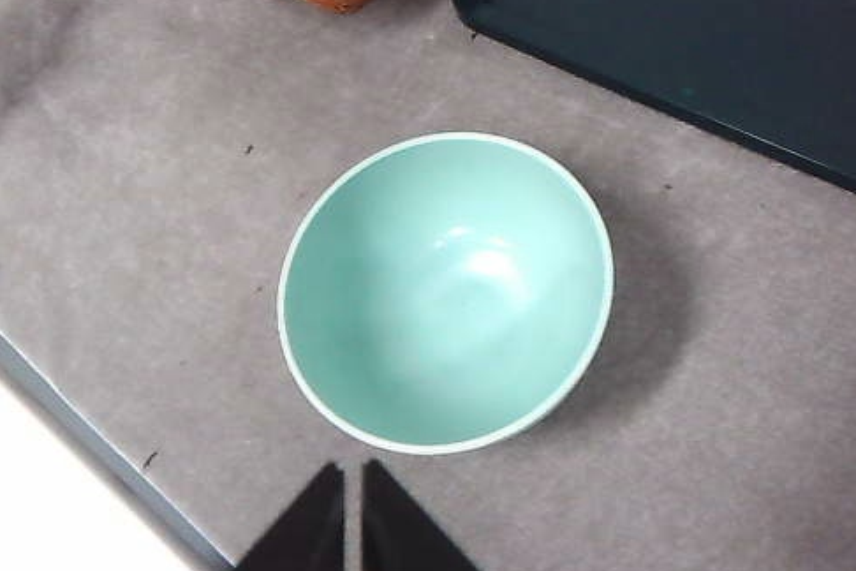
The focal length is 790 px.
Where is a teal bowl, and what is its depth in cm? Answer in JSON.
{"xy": [446, 298], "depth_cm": 33.2}
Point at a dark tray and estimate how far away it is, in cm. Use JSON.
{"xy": [731, 0], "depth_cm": 33.1}
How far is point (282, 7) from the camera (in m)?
0.424
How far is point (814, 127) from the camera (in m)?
0.301
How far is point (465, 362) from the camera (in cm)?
31.9
